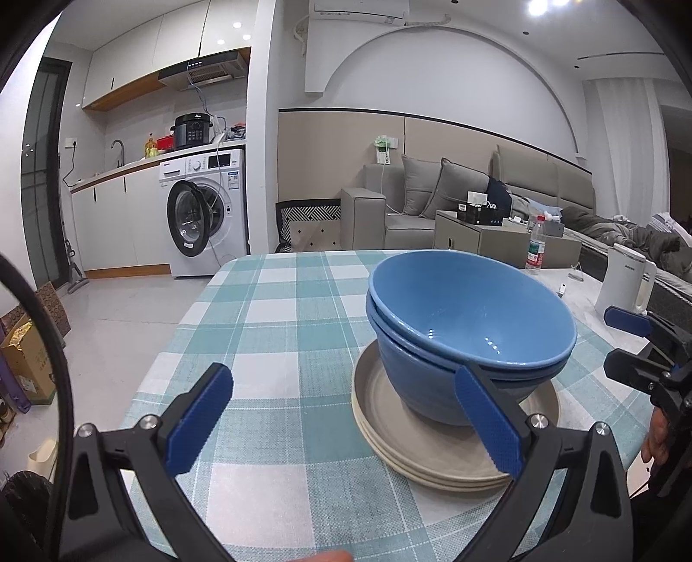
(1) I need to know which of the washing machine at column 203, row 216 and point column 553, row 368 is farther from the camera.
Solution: For the washing machine at column 203, row 216 versus point column 553, row 368, the deeper object is the washing machine at column 203, row 216.
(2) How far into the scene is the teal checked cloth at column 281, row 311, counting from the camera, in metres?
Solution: The camera is separated from the teal checked cloth at column 281, row 311 by 0.397 m.
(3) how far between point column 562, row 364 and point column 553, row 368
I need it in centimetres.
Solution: The distance of point column 562, row 364 from point column 553, row 368 is about 1.1 cm.
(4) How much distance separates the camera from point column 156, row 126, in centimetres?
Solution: The distance between the lens and point column 156, row 126 is 162.3 cm.
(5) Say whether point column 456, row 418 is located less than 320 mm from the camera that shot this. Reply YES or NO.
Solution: YES
